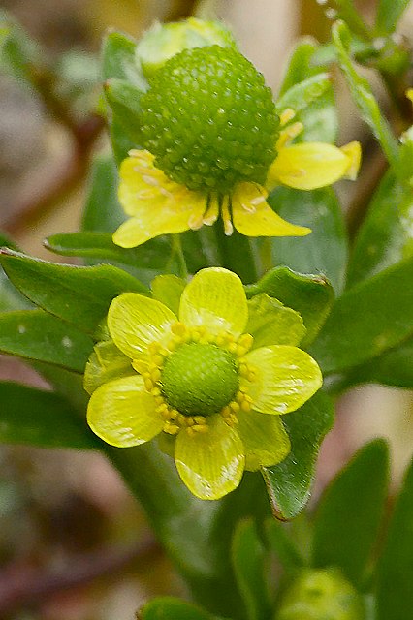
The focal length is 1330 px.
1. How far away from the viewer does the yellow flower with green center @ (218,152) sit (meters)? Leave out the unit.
0.055
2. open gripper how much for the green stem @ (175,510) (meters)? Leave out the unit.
0.005
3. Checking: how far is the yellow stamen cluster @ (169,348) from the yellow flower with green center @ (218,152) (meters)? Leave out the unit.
0.008
